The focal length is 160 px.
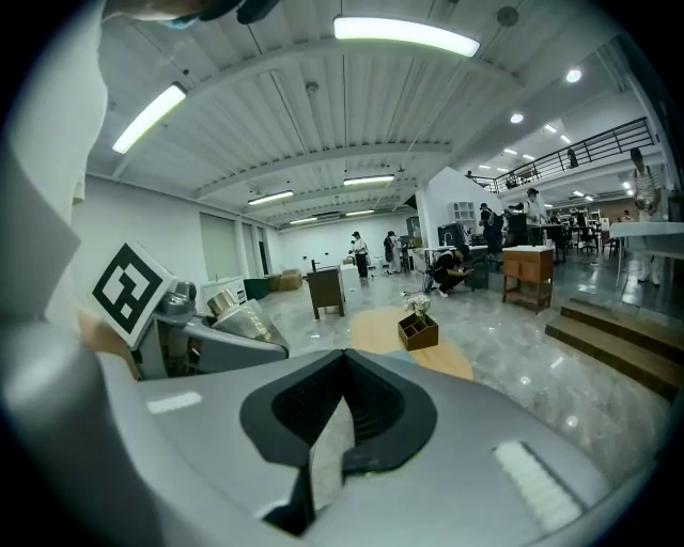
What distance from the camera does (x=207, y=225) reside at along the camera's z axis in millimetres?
3324

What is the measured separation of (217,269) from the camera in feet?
11.775

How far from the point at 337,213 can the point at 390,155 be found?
2511mm

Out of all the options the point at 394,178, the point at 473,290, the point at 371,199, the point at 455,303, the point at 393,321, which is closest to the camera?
the point at 393,321

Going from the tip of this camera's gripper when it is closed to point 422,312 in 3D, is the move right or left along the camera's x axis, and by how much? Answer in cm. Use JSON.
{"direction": "right", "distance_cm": 44.1}

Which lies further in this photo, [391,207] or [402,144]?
[391,207]

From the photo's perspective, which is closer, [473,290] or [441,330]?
[441,330]

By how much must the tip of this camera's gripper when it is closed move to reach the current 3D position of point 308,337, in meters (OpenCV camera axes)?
(-0.444, 0.771, 1.795)

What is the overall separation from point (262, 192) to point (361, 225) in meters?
3.060

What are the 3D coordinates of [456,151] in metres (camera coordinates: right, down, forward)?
(2.082, -2.226, 2.215)

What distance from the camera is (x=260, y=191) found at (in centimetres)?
356.6

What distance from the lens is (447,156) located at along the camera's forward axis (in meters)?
2.505

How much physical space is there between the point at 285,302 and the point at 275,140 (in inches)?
127.84

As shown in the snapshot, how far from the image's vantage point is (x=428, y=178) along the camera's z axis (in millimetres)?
3584

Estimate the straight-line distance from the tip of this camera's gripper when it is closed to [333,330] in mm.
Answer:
2001

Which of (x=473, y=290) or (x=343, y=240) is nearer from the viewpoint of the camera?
(x=473, y=290)

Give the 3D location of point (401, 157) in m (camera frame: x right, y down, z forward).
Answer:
(1.192, -2.388, 2.880)

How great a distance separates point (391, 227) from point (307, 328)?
163.98 inches

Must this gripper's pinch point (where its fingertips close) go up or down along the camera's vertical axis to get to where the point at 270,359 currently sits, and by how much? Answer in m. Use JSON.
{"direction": "down", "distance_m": 0.019}

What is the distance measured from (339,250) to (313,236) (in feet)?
3.105

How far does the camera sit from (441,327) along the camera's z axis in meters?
1.574

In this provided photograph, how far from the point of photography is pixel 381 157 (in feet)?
9.436

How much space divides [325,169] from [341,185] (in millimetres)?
996

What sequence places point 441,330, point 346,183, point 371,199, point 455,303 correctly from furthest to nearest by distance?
1. point 371,199
2. point 346,183
3. point 455,303
4. point 441,330

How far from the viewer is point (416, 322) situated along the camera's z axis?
0.788m

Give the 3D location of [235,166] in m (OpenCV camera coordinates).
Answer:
(-1.993, -1.925, 2.314)

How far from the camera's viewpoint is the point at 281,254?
5.154 m
